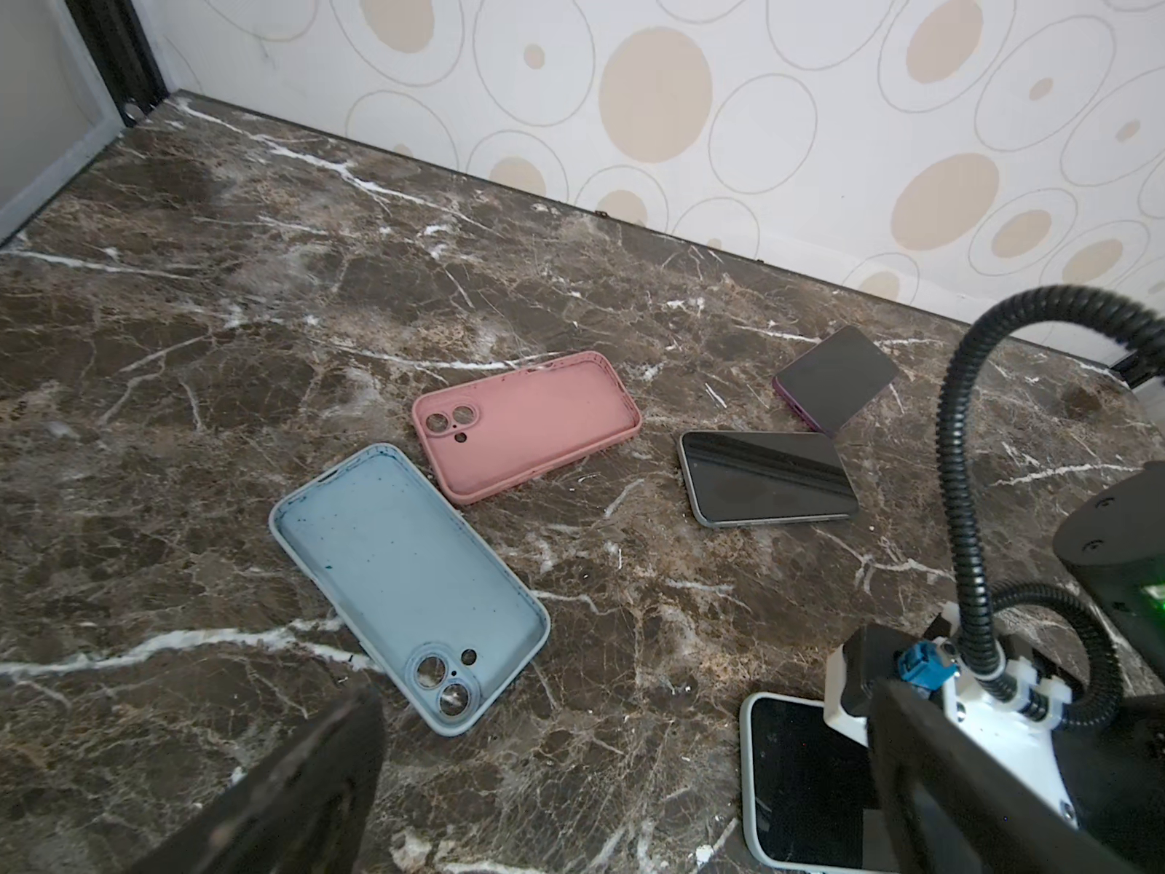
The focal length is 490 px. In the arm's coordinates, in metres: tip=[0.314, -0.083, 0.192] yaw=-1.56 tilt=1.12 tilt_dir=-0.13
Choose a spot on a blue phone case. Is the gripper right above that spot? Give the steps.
Blue phone case: pixel (405, 583)
Going straight down, the gripper lands at: (510, 785)
Offset right in the picture ~ -0.068 m
Offset up in the picture ~ 0.085 m
Picture right, in the arm's axes = (cos(yaw), sin(yaw)) = (cos(-1.56), sin(-1.56)) = (0.011, -1.000)
Picture up, in the arm's axes = (-sin(yaw), cos(yaw)) = (1.000, 0.011)
Move = offset right * picture right + offset up * picture up = -0.068 * (0.011, -1.000) + 0.085 * (1.000, 0.011) = (0.084, 0.069) m
New position = tip + move = (0.314, -0.083) + (0.084, 0.069) = (0.398, -0.014) m
Length of the move = sqrt(0.084**2 + 0.069**2) = 0.109 m
Lined up (within 0.02 m)? 0.109 >= 0.02, so no
